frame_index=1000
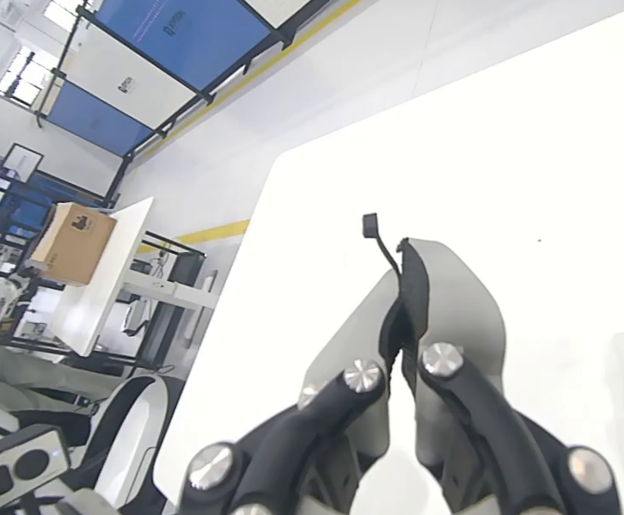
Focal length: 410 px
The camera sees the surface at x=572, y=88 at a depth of 31 centimeters.
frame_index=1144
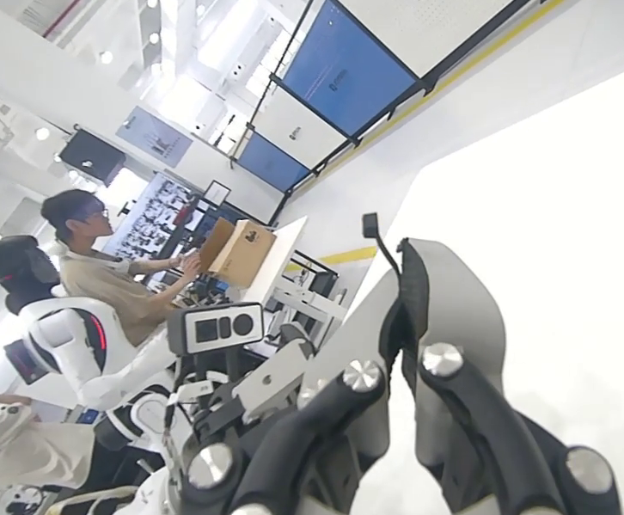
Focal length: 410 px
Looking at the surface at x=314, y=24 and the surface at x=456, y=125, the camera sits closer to the surface at x=456, y=125.
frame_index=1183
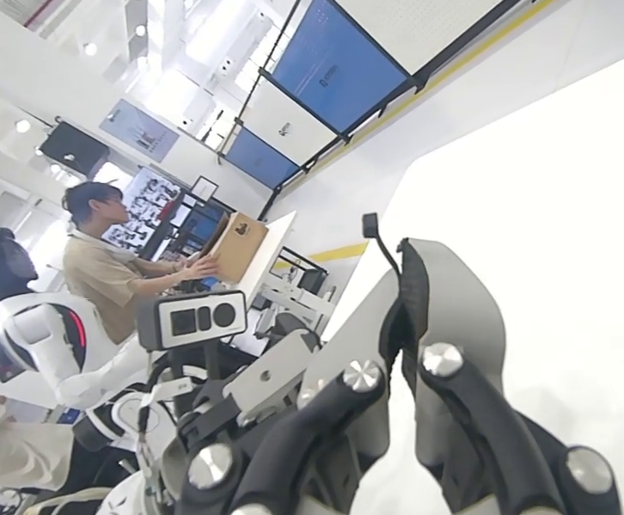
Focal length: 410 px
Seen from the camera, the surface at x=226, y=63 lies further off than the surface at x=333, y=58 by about 197 centimeters.
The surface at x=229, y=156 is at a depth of 530 centimeters.
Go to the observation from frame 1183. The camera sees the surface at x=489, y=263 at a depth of 39 centimeters.
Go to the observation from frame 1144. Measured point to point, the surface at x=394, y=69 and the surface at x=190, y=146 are 277 centimeters apart.
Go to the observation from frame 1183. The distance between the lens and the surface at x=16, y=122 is 475 centimeters.
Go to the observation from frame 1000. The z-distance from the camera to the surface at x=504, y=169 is 34 centimeters.
